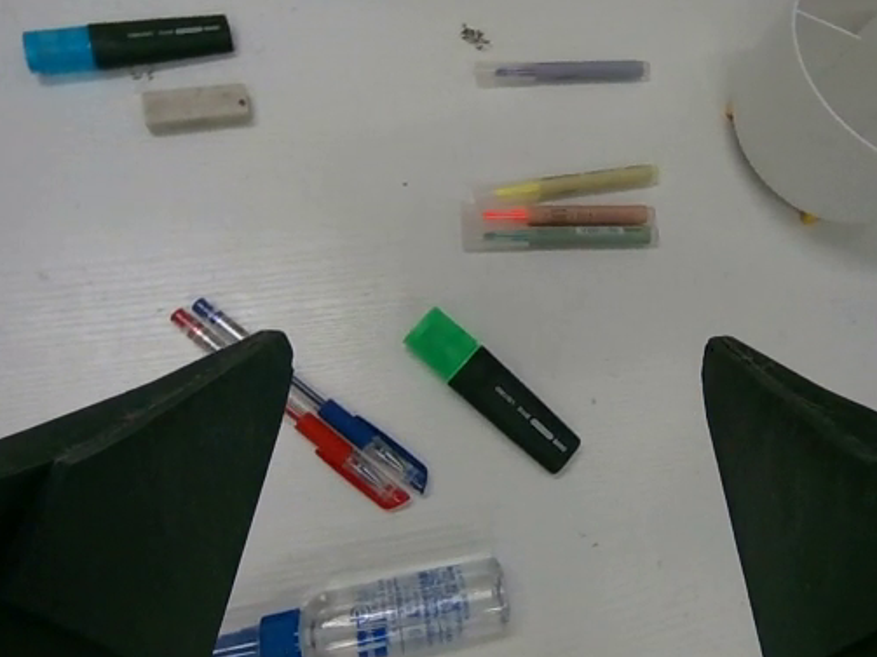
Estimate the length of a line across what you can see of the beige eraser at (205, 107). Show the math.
Physical size ≈ 5.6 cm
Edges: (143, 113), (250, 103)
Apparent size = √((250 - 143)² + (113 - 103)²) = 107 px
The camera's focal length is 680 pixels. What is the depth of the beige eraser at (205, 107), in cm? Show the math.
Depth = focal length × physical size / apparent size = 680 × 5.6 / 107 = 35.6 cm
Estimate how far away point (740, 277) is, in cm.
42.1
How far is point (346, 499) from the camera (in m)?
0.329
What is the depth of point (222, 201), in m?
0.369
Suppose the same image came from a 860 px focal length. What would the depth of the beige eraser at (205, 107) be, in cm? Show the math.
Depth = focal length × physical size / apparent size = 860 × 5.6 / 107 = 45.0 cm
